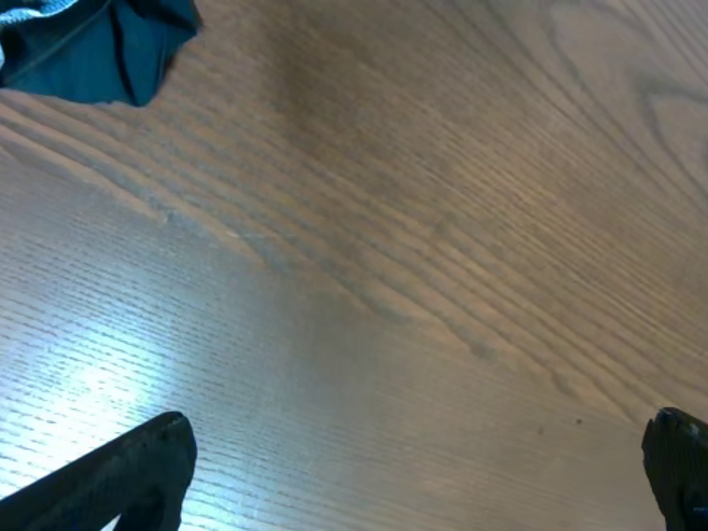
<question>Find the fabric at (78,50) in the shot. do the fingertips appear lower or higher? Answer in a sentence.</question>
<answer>The fingertips are lower in the shot.</answer>
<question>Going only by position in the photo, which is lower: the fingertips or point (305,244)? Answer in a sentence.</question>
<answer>In the photo, the fingertips appear lower than point (305,244).</answer>
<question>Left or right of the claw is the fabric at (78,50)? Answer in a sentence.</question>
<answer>The fabric at (78,50) lies to the gripper's left.</answer>
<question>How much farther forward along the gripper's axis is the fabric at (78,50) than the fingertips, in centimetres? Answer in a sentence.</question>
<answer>The remaining forward travel before the fingers are even with the fabric at (78,50) is 17.2 centimeters.</answer>
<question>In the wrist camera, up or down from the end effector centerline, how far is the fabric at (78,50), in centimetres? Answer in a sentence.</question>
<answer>To line the gripper up with the fabric at (78,50) in its own frame, it must move 6.5 centimeters up.</answer>
